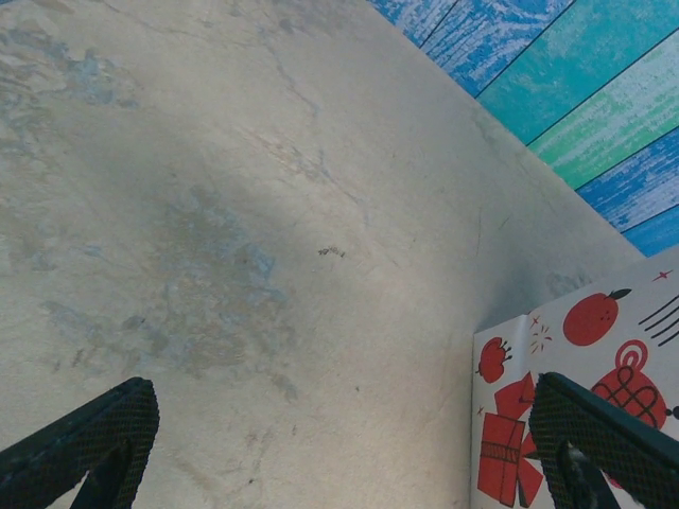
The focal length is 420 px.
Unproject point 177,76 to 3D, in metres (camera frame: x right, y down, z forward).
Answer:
(-0.118, -0.129, 0.297)

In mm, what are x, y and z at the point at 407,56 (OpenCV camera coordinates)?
(77, -230, 478)

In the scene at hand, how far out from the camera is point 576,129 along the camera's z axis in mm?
513

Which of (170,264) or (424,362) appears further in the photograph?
(424,362)

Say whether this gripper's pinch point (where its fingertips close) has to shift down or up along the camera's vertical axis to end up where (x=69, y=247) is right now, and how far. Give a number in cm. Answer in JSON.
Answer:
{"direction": "up", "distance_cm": 3.7}

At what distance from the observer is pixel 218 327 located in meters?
0.234

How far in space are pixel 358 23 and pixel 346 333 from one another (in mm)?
355

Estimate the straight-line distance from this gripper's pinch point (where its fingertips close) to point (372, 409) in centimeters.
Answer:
17.7

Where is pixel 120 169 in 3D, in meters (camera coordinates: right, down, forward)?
(-0.132, -0.051, 0.245)

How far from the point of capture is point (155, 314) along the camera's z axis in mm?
220

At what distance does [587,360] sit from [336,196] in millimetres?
199

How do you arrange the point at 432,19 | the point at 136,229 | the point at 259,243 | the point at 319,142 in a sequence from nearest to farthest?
the point at 136,229
the point at 259,243
the point at 319,142
the point at 432,19

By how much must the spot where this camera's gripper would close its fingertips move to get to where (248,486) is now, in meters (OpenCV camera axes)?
(-0.047, 0.083, 0.111)

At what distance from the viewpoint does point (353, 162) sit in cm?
35.1

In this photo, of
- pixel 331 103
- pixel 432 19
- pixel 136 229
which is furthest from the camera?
pixel 432 19

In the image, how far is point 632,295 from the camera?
0.724 feet

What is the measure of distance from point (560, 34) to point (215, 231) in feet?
1.444

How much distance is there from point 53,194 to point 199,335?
4.29 inches

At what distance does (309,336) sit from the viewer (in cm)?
26.0

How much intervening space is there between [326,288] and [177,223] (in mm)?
103

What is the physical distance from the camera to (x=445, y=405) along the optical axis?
0.949 feet

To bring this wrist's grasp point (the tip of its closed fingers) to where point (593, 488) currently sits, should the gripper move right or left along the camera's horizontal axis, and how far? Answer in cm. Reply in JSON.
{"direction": "right", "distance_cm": 4.8}

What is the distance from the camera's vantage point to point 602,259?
0.502 metres

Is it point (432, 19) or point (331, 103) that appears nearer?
point (331, 103)

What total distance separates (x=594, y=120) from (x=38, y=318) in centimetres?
57.8

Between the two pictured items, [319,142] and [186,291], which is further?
[319,142]

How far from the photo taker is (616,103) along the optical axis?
0.478 m
